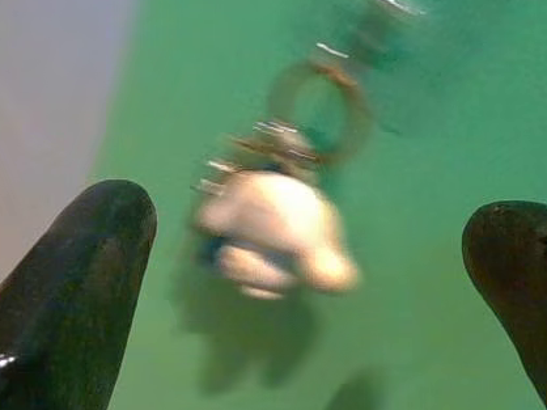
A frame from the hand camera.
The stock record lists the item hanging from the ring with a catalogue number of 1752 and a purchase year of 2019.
Say how far the point at column 275, row 366 is from the white fob at column 271, row 231. (in millimetres) 83 mm.
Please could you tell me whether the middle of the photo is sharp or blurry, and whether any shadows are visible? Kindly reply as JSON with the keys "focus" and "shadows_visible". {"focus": "blurry", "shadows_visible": true}
What distance separates the point at column 274, row 284 from the point at column 433, row 77? (in millimetres) 61 mm.
How far off is the point at column 275, row 366 from whoever took this picture? (in millimetres) 183 mm.
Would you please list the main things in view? Pale charm, metal ring, two dark gripper fingers, green surface
is the camera less than 50 mm away from the point at column 408, row 60
Reply YES or NO. NO.
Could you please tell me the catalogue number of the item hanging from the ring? Its catalogue number is 1752.
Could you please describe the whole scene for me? A pale, rounded charm with a metal ring attached is seen over a green surface, between two dark gripper fingers. A greyish area fills the upper left corner, and shadows fall on the green surface.
